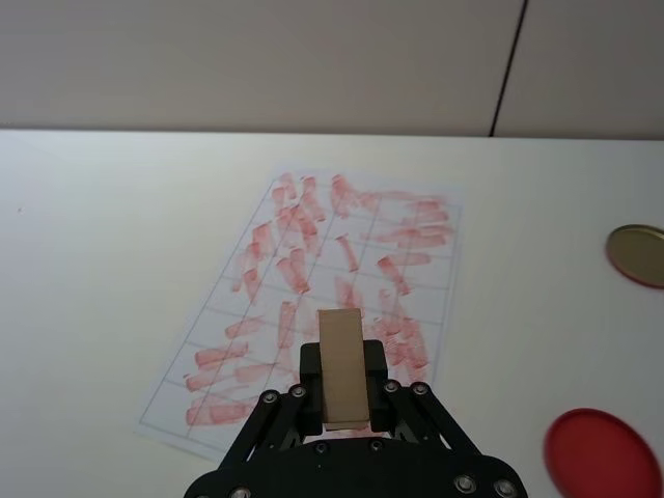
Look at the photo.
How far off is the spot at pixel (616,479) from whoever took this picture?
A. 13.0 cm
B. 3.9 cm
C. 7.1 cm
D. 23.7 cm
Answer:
D. 23.7 cm
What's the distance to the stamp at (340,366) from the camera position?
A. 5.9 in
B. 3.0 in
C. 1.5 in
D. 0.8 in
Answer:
A. 5.9 in
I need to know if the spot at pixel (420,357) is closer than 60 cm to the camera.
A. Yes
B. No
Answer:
A. Yes
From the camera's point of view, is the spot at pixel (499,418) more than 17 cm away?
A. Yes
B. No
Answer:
A. Yes
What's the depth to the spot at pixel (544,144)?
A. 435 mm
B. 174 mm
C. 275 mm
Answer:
A. 435 mm
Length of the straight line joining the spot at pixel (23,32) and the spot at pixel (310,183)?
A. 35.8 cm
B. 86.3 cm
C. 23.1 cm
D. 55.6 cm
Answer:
A. 35.8 cm
